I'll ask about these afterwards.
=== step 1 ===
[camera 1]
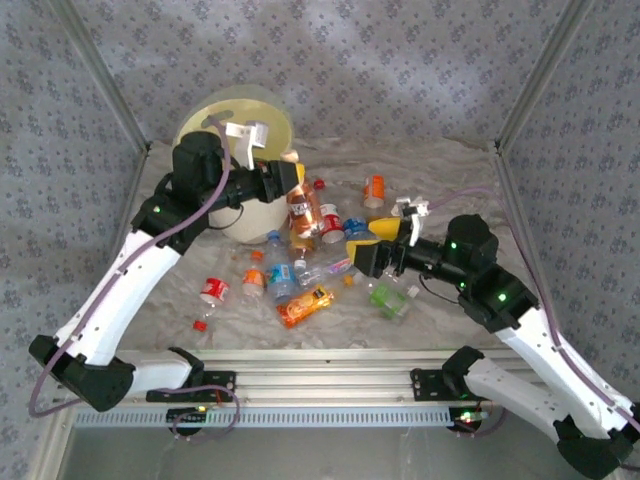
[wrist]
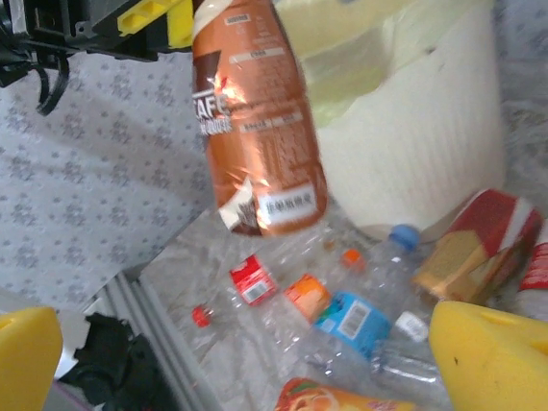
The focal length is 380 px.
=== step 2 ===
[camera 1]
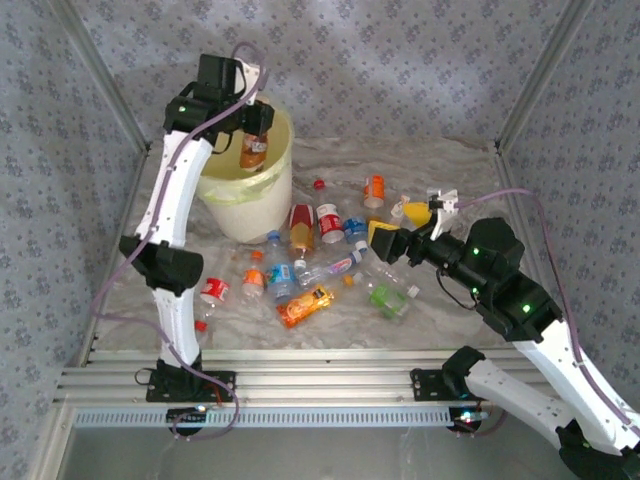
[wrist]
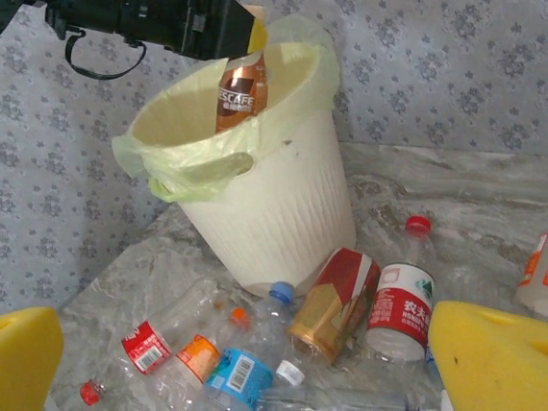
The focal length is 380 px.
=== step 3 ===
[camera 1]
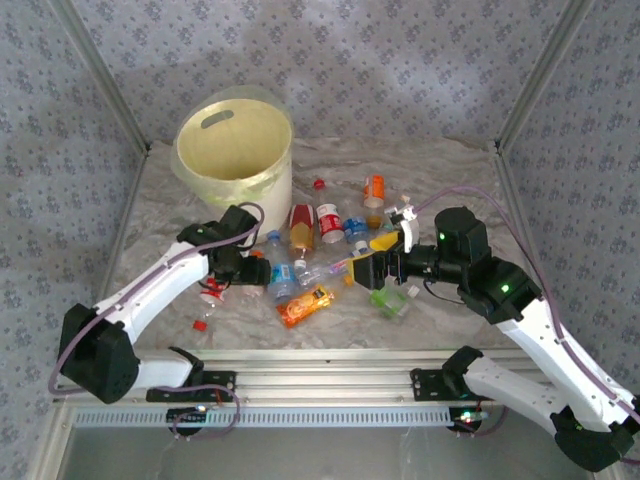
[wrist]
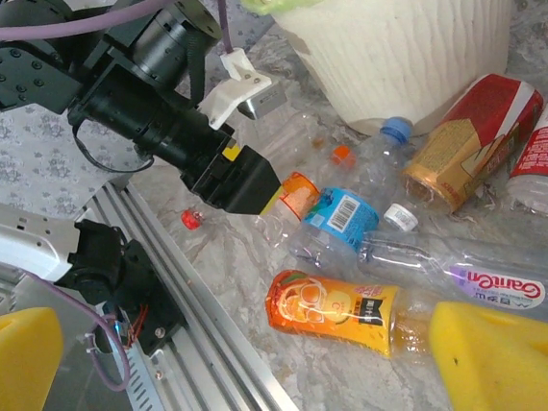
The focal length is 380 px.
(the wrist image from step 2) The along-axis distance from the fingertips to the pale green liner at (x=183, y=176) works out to 11.7 in.
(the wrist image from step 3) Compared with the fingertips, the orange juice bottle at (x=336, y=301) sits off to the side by 3.4 in right.
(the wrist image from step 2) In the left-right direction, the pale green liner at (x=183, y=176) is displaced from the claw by 2.5 in left.
